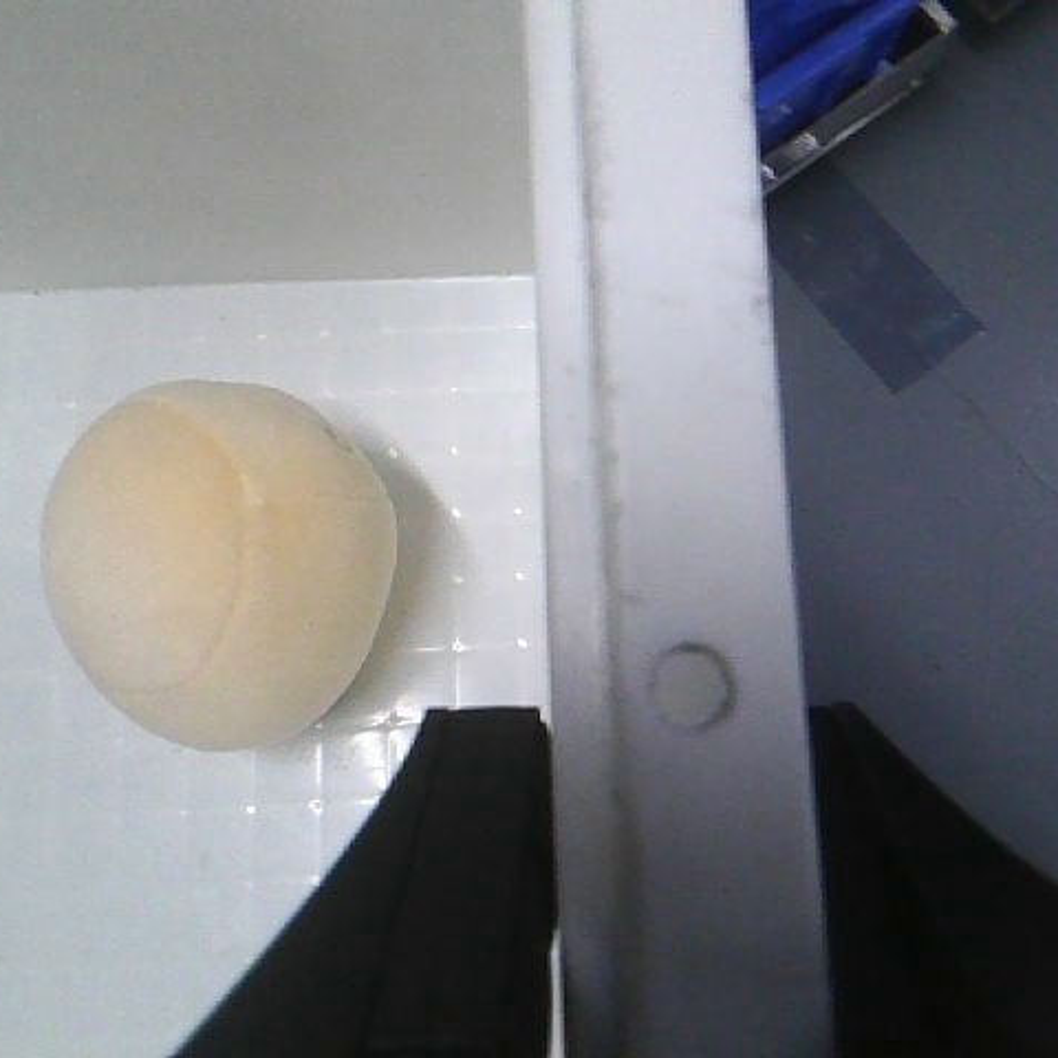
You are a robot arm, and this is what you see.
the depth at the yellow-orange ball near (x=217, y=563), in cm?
23.5 cm
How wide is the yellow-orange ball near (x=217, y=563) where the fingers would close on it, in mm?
84 mm
